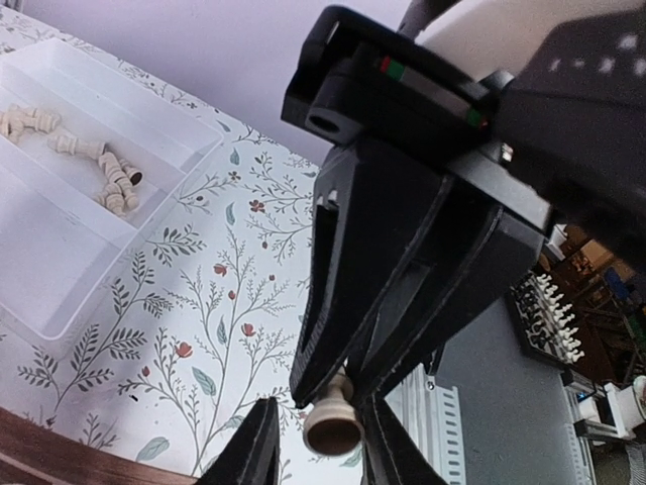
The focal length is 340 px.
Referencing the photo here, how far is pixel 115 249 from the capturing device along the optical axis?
0.229m

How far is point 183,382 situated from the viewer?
7.97 inches

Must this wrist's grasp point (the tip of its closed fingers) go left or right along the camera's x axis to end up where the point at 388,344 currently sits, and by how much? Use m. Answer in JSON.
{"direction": "right", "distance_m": 0.019}

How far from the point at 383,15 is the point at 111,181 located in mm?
384

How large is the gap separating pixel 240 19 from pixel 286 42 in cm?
7.3

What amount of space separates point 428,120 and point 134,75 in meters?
0.452

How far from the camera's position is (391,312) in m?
0.098

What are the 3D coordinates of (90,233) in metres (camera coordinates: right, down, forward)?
(-0.175, -0.003, 0.223)

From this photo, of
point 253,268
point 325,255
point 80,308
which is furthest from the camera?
point 253,268

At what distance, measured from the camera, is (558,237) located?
100.5 cm

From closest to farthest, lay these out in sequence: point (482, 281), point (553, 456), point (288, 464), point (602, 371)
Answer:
point (482, 281) → point (288, 464) → point (553, 456) → point (602, 371)

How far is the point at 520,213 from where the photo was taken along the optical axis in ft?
0.250

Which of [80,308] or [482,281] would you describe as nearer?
[482,281]

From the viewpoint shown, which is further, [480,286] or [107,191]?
[107,191]

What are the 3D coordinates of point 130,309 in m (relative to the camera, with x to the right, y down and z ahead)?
(-0.132, 0.050, 0.212)

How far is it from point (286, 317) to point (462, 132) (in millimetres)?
242

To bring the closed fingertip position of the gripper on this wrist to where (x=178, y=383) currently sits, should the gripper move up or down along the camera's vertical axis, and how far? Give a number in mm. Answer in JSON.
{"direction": "down", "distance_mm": 44}

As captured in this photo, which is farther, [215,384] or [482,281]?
[215,384]

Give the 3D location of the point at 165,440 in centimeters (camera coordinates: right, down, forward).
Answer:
(-9.5, 12.4, 17.1)

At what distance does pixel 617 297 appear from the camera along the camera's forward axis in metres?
2.243

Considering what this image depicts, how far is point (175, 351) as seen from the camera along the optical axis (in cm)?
21.3

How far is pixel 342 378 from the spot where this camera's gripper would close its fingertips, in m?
0.013

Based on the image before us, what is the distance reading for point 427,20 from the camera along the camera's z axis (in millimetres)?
91

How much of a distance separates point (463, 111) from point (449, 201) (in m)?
0.025

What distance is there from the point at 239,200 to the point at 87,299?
0.666 feet

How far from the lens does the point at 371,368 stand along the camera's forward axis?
0.314 feet

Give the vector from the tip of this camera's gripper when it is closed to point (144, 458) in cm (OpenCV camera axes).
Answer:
(-10.4, 7.8, 6.3)
